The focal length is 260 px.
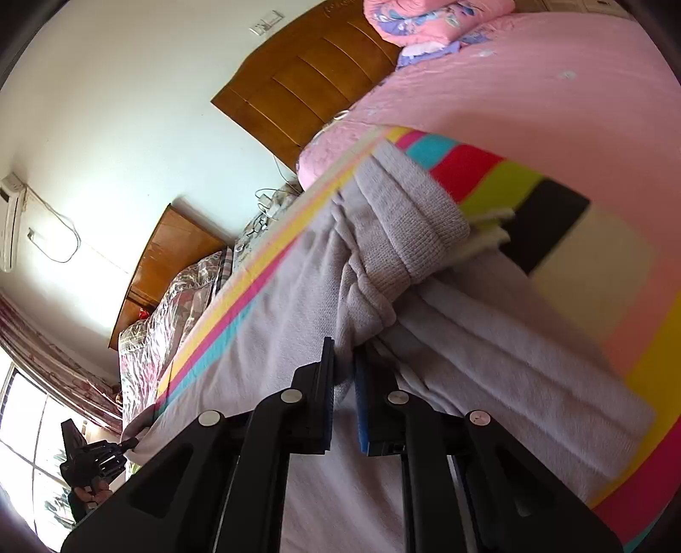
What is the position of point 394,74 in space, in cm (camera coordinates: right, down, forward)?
(24.8, -99.1, 94.9)

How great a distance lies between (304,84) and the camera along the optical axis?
103.1 centimetres

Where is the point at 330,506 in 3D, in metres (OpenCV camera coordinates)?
(-0.007, 0.126, 0.106)

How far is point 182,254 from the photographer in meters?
1.456

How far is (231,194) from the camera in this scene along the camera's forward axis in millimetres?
1405

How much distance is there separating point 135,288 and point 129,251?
27.6cm

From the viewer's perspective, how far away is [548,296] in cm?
10.7

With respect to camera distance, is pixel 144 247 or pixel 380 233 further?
pixel 144 247

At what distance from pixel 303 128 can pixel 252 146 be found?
13.28 inches

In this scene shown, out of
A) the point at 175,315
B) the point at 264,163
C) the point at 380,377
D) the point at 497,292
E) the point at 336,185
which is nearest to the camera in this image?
the point at 380,377

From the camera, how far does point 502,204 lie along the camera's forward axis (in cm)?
15.4

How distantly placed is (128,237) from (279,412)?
6.238ft

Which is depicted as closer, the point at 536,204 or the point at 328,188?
the point at 536,204

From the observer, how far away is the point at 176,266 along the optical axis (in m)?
1.482

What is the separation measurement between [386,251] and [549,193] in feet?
0.413

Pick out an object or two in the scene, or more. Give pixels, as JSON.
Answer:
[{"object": "ribbed band", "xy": [409, 230]}]

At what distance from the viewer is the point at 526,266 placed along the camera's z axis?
123mm

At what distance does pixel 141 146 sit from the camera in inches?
41.03
